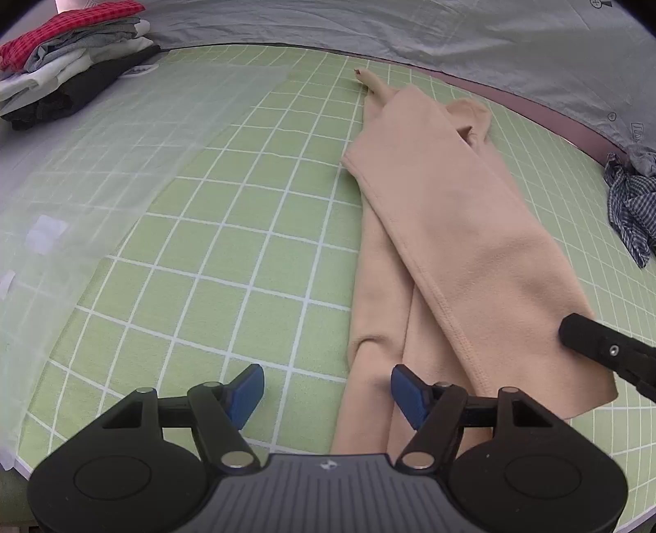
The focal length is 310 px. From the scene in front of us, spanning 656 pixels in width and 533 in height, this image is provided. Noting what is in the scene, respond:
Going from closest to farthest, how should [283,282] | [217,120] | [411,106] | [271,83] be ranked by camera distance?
[283,282]
[411,106]
[217,120]
[271,83]

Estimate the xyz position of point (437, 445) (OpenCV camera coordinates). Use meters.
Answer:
(0.027, 0.035, 0.064)

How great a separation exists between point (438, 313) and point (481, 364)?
39 millimetres

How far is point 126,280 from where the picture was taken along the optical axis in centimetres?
18.9

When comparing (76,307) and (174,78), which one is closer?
(76,307)

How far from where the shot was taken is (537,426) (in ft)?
0.231

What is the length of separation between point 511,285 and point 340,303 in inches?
4.28

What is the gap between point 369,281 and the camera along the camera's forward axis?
19.4cm

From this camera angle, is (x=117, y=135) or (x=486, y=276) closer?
(x=486, y=276)

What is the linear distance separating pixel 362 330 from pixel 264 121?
256mm

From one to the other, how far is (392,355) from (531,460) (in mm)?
122

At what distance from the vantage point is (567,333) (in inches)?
5.19

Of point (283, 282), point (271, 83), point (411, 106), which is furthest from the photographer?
point (271, 83)

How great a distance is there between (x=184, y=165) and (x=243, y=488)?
0.280 metres

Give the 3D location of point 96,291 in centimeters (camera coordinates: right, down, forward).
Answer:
(-17.1, -0.6, 18.2)

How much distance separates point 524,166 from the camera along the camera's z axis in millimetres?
328

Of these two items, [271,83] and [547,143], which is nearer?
[271,83]

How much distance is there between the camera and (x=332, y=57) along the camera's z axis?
0.415 metres

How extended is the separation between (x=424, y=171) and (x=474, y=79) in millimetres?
423

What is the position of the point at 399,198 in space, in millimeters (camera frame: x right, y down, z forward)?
(53, -73, 209)

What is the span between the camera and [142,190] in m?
0.228

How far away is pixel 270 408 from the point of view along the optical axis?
0.165m

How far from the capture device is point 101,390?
0.153m
